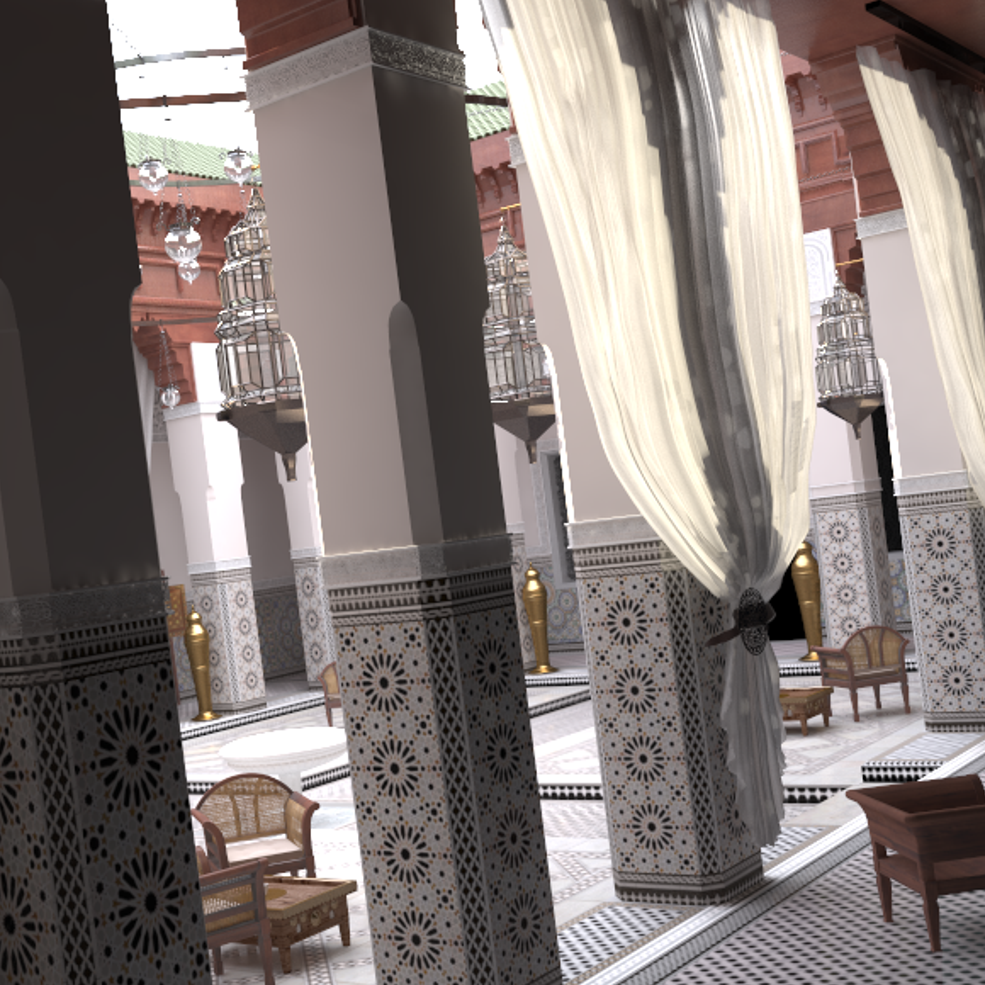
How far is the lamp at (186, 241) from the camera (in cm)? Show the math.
Opposite edges: (178, 188), (188, 284)
Real span ~ 34.8 cm
Apparent span = sqrt((188 - 178)**2 + (284 - 188)**2) = 97 px
Focal length ~ 1510 px
Distance = focal length * real span / apparent span = 1510 * 34.8 / 97 = 541.7 cm
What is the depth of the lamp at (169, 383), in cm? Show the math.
Opposite edges: (164, 328), (165, 409)
Real span ~ 33.3 cm
Apparent span = sqrt((165 - 164)**2 + (409 - 328)**2) = 81 px
Distance = focal length * real span / apparent span = 1510 * 33.3 / 81 = 620.8 cm
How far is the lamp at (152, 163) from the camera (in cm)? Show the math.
Opposite edges: (149, 96), (154, 199)
Real span ~ 27.4 cm
Apparent span = sqrt((154 - 149)**2 + (199 - 96)**2) = 103 px
Distance = focal length * real span / apparent span = 1510 * 27.4 / 103 = 401.7 cm
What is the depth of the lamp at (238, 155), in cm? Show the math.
Opposite edges: (231, 92), (243, 188)
Real span ~ 25.8 cm
Apparent span = sqrt((243 - 231)**2 + (188 - 92)**2) = 97 px
Distance = focal length * real span / apparent span = 1510 * 25.8 / 97 = 401.6 cm
